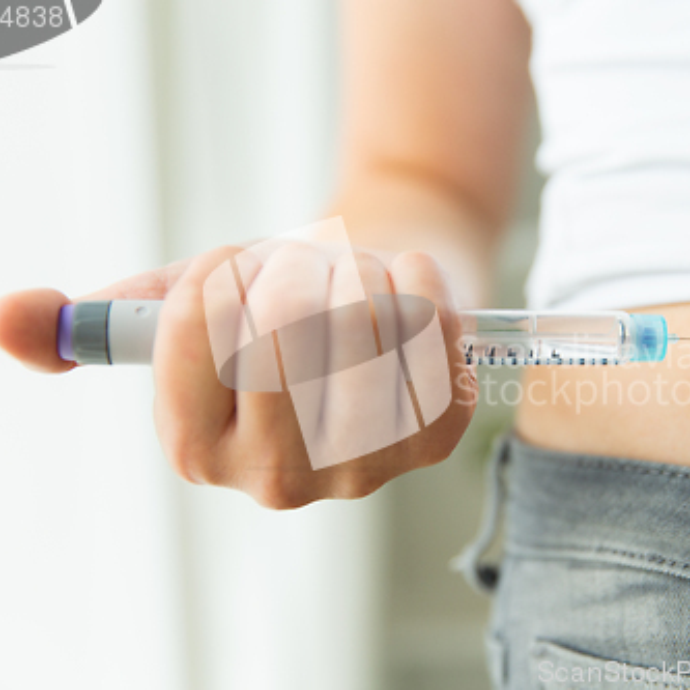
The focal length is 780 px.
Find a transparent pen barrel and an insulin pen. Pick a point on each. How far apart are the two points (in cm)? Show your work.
Transparent pen barrel: at (560, 336), depth ≈ 18.7 cm
Insulin pen: at (479, 338), depth ≈ 17.4 cm
Offset across the image ≈ 2.0 cm
Depth offset = 18.7 - 17.4 = 1.3 cm
Straight-line distance = √(offset across the image² + depth offset²) = √(2.0² + 1.3²) = 2.4 cm
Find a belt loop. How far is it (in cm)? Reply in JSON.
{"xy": [487, 525], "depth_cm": 26.6}
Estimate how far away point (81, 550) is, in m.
0.201
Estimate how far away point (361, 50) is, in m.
0.285
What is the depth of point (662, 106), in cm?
21.6
